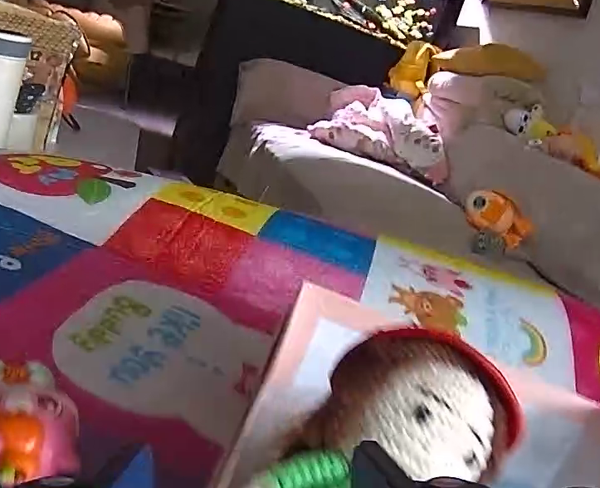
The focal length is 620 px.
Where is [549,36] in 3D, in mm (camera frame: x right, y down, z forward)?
(921, -771, 2062)

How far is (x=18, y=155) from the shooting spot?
558 mm

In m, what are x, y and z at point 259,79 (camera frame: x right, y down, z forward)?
(-0.143, -0.609, 2.234)

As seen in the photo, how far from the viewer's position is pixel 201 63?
8.428ft

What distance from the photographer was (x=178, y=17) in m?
4.322

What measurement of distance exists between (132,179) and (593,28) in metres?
1.855

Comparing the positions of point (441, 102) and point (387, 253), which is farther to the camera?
point (441, 102)

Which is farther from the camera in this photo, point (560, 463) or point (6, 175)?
point (6, 175)

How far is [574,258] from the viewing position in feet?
4.574

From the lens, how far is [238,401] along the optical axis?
0.326 metres

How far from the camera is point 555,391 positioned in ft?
1.106

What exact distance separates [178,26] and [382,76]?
252.1 centimetres

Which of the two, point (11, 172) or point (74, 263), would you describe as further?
point (11, 172)

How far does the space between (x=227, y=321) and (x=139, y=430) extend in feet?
0.474

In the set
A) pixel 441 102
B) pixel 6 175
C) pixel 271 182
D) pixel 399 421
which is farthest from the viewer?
pixel 441 102

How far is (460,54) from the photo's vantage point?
7.063 feet

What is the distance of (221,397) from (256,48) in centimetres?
223.3

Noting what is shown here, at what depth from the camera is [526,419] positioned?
1.108ft

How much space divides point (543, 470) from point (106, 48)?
8.102ft

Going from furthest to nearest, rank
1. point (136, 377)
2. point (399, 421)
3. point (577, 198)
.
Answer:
1. point (577, 198)
2. point (136, 377)
3. point (399, 421)

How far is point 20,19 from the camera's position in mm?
912

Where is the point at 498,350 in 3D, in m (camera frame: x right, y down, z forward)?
(0.166, 0.085, 0.491)

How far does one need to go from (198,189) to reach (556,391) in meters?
0.368
